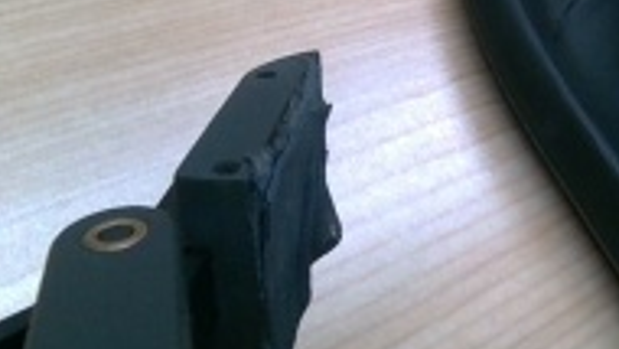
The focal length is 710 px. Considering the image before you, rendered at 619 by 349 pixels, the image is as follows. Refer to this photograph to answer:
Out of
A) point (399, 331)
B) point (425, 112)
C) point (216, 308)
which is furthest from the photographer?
point (425, 112)

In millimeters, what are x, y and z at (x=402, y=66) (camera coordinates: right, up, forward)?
(26, 30, 194)

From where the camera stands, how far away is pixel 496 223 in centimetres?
18.4

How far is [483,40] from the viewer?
0.191 meters

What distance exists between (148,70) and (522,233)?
104 millimetres

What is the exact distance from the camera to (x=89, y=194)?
0.167 meters

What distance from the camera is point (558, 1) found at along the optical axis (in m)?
0.192

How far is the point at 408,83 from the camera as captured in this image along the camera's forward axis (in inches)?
7.60

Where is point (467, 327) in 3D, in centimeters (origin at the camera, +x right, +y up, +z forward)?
(3.9, -3.7, 17.3)

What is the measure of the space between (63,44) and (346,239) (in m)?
0.082

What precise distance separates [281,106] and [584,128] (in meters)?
0.109

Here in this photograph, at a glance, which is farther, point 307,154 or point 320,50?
point 320,50

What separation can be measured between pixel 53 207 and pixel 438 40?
0.353 feet

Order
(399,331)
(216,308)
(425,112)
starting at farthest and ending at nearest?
(425,112) > (399,331) > (216,308)

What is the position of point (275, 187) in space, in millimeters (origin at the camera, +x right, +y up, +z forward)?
(-3, -1, 79)

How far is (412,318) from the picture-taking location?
171 mm

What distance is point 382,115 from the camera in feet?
0.616

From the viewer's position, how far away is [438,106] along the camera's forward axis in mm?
192

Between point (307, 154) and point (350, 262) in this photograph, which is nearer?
point (307, 154)

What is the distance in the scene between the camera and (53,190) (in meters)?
0.166

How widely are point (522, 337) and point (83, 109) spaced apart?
0.119 m

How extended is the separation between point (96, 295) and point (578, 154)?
13.7cm
